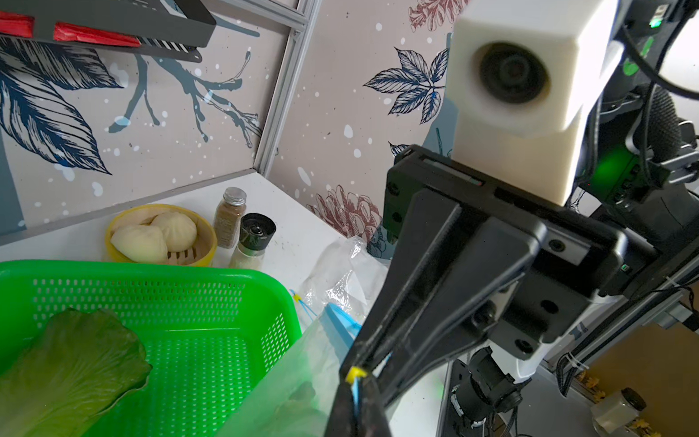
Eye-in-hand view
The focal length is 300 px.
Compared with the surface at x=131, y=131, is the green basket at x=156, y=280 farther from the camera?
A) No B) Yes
A) No

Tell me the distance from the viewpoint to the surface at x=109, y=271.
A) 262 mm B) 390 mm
B) 390 mm

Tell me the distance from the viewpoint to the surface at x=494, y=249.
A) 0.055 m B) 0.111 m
B) 0.111 m

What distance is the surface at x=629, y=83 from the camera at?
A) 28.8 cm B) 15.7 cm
B) 15.7 cm

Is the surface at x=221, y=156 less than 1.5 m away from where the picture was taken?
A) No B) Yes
B) Yes

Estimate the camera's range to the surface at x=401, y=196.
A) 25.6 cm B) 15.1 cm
B) 15.1 cm

